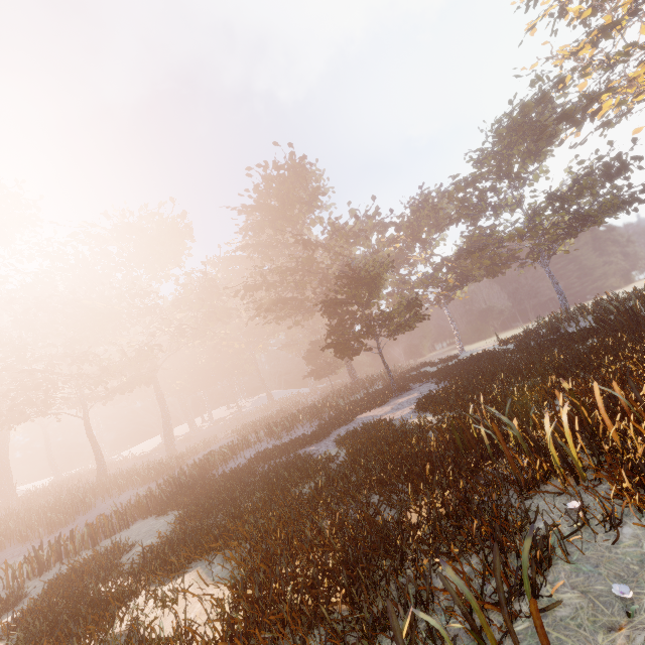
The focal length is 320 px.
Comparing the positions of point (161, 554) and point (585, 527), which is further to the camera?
point (161, 554)

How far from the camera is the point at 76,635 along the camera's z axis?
19.0 ft

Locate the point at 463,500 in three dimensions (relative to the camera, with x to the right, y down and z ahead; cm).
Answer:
(249, 315, 571)

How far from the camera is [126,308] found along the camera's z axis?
38.5 metres

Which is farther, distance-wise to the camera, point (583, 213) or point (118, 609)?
point (583, 213)

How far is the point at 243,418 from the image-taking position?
59500 mm

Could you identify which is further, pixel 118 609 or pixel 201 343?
pixel 201 343

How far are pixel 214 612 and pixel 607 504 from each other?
618cm

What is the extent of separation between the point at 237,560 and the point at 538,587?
215 inches

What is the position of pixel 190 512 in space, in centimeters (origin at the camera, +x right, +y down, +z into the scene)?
(-461, 666, 1130)

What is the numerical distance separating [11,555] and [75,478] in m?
32.8

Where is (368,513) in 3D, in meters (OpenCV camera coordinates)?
(0.85, 3.55, 5.99)

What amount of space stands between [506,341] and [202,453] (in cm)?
3416

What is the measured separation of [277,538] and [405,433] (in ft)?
16.6

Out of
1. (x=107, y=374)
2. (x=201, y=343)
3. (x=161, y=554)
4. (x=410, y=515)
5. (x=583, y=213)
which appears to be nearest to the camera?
(x=410, y=515)

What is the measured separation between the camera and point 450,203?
33.6m

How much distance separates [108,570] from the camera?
29.5 feet

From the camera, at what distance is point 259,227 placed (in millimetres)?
35812

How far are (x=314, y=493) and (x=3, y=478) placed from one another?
5017cm

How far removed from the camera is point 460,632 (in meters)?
3.30

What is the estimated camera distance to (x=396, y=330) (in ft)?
64.7

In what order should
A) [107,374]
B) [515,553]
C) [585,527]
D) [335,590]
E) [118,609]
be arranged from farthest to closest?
1. [107,374]
2. [118,609]
3. [335,590]
4. [515,553]
5. [585,527]

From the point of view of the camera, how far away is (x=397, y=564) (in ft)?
13.8
